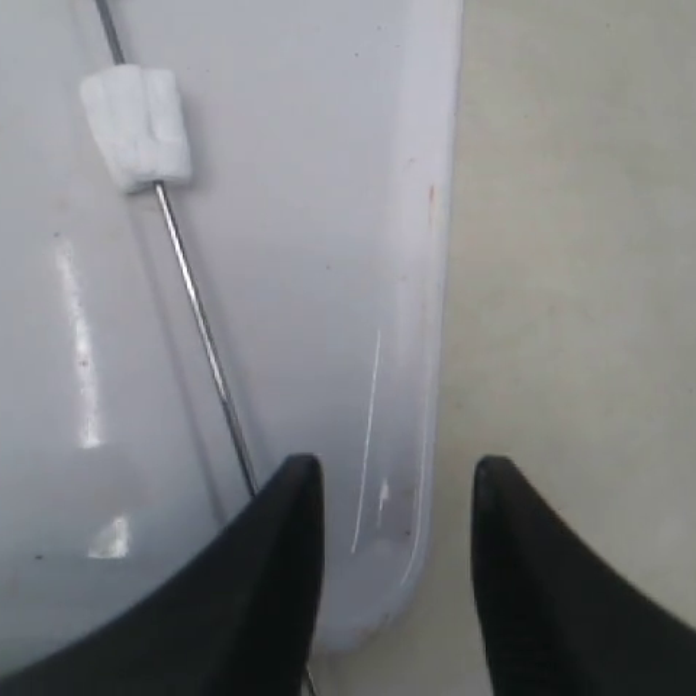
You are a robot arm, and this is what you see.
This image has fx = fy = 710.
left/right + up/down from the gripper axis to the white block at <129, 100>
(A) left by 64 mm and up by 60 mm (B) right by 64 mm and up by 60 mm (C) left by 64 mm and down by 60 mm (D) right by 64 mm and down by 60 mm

A

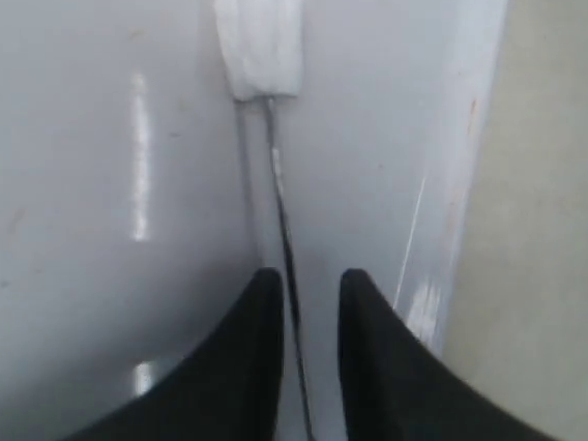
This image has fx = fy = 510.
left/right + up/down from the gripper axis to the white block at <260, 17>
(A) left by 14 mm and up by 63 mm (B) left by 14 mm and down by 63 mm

A

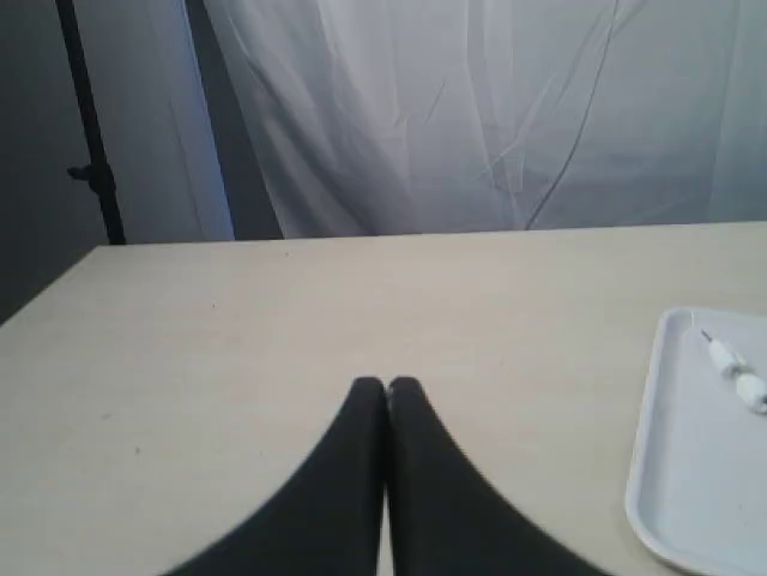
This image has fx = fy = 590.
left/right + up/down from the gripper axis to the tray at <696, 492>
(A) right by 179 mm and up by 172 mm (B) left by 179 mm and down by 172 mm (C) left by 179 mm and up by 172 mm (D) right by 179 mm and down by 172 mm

D

